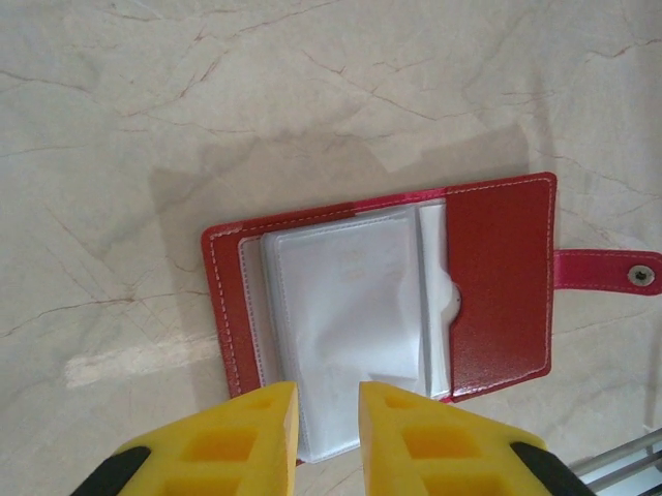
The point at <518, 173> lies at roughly 187mm from the camera.
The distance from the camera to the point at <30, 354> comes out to 129mm.
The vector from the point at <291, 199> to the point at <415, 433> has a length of 99mm.
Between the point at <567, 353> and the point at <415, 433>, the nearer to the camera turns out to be the point at <415, 433>.
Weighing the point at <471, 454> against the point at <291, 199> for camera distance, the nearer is the point at <471, 454>.
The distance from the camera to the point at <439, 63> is 161mm.
